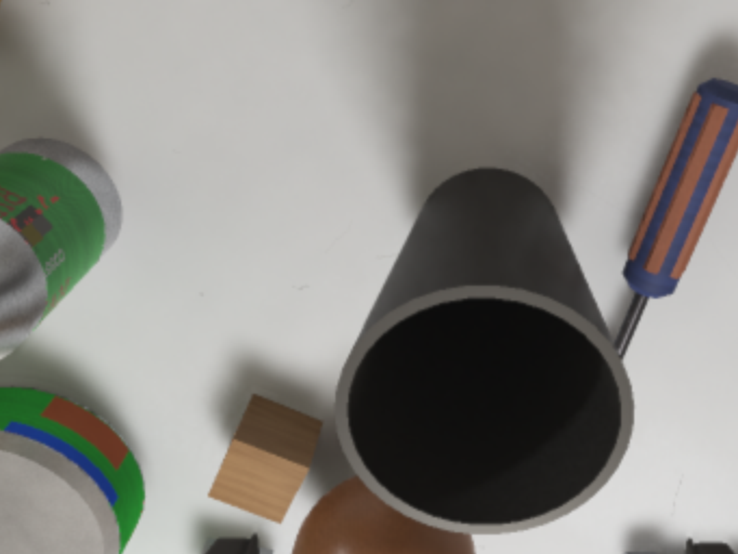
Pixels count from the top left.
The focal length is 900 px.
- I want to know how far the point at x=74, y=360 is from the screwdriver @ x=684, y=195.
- 22.5 centimeters
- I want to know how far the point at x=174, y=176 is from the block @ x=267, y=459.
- 10.2 centimeters
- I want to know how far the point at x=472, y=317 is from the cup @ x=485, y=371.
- 2.9 centimeters
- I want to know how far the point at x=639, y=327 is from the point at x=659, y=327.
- 0.7 centimeters
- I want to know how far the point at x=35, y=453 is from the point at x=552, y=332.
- 18.2 centimeters
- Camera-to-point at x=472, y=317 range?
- 29.7 centimeters
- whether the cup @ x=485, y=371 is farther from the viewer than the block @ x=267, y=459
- Nope
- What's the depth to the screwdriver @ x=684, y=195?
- 26.6 centimeters
